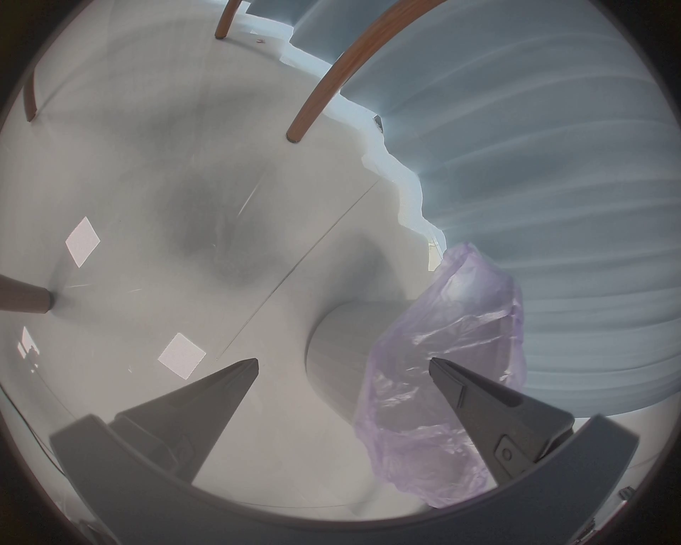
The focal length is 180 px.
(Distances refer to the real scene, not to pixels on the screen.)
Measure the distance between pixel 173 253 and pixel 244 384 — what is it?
190mm

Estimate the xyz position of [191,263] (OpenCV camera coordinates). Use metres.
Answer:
(-0.176, -0.012, 0.181)

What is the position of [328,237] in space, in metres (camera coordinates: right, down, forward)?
(-0.020, -0.060, 0.306)

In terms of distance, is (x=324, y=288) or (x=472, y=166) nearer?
(x=324, y=288)

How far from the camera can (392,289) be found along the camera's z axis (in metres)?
0.406

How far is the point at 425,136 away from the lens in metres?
0.319

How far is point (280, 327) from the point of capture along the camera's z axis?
0.244 m

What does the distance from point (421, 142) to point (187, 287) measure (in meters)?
0.501

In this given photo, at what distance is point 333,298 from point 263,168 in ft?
0.768

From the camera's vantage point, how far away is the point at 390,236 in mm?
413

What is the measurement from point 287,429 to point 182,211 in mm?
335

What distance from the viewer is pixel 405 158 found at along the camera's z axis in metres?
0.399

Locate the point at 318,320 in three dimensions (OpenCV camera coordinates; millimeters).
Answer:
(-34, 74, 282)

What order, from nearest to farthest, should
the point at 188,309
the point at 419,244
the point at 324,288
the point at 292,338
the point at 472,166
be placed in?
the point at 188,309 < the point at 292,338 < the point at 324,288 < the point at 472,166 < the point at 419,244

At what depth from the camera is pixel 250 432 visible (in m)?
0.188

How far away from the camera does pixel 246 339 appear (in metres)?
0.213

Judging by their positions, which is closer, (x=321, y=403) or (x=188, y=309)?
(x=188, y=309)

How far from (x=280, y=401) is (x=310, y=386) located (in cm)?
5.3

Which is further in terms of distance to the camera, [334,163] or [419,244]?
[419,244]

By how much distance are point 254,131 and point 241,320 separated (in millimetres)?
288

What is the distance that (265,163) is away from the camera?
24.6 cm

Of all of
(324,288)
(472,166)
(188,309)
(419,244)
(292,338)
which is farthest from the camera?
(419,244)

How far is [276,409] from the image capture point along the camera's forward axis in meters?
0.219
